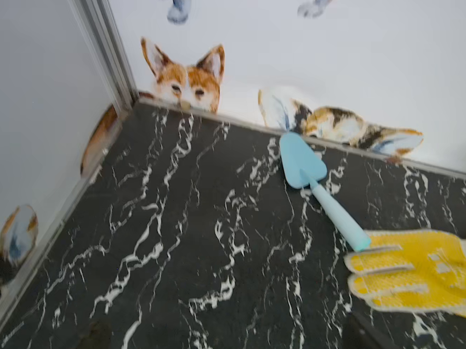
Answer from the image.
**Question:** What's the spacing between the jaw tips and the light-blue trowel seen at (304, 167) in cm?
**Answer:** 31.5 cm

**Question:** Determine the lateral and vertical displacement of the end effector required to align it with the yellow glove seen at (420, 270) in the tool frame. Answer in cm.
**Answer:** 24.5 cm right, 13.2 cm down

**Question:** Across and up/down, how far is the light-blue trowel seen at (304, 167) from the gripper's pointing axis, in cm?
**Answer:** 12.1 cm right, 4.8 cm down

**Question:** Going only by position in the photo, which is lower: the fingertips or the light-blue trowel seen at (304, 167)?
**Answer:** the fingertips

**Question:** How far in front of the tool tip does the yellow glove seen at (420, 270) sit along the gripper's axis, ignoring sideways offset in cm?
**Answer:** 16.4 cm

